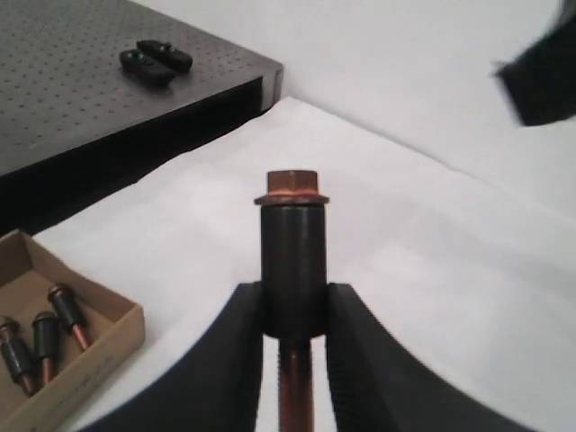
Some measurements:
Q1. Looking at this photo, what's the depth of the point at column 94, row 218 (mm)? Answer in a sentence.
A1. Seen from the camera, the point at column 94, row 218 lies at a depth of 515 mm.

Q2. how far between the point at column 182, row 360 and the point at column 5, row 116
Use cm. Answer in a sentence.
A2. A string stretched from the point at column 182, row 360 to the point at column 5, row 116 would measure 59.1 cm.

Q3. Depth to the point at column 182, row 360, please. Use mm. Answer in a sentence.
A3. The point at column 182, row 360 has a depth from the camera of 80 mm.

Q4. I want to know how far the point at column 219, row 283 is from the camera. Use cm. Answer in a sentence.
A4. Relative to the camera, the point at column 219, row 283 sits at a depth of 46.9 cm.

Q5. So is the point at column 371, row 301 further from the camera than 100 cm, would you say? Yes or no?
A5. no

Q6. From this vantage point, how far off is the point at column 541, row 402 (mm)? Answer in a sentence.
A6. In camera coordinates, the point at column 541, row 402 has a depth of 417 mm.

